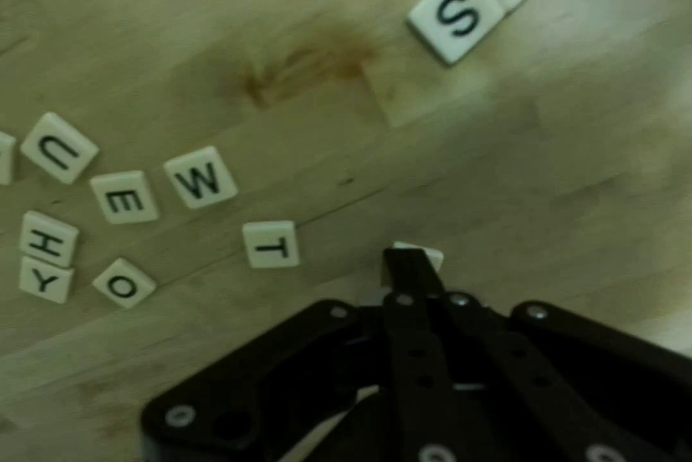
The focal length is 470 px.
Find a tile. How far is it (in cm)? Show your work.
Location: (198, 172)
Edges: (188, 153), (213, 203)
Size in pixels = sqrt((213 - 188)^2 + (203 - 153)^2) = 56 px
Real size ≈ 1.9 cm
Distance from the camera = focal length * real size / size in pixels = 470 * 1.9 / 56 = 15.9 cm
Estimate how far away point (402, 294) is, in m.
0.13
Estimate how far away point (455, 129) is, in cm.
14.8
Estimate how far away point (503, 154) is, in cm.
15.2
